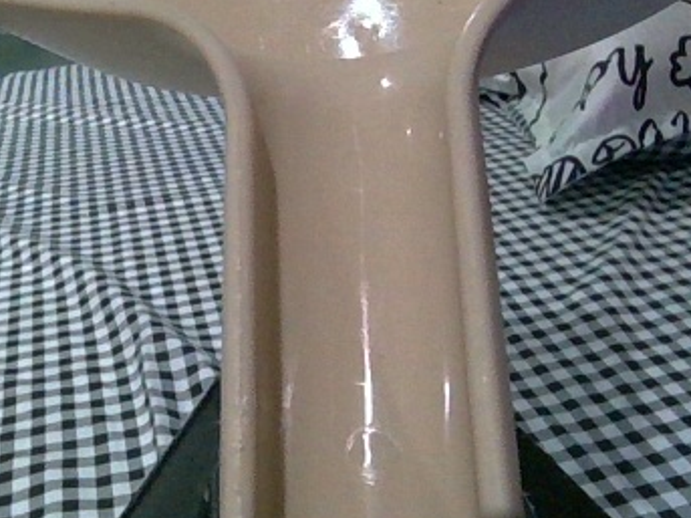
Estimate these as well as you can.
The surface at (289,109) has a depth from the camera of 10.3 cm.
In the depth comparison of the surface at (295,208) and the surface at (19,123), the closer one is the surface at (295,208).
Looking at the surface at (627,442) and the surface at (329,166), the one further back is the surface at (627,442).
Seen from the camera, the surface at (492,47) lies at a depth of 9.9 cm.
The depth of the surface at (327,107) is 10.4 cm.
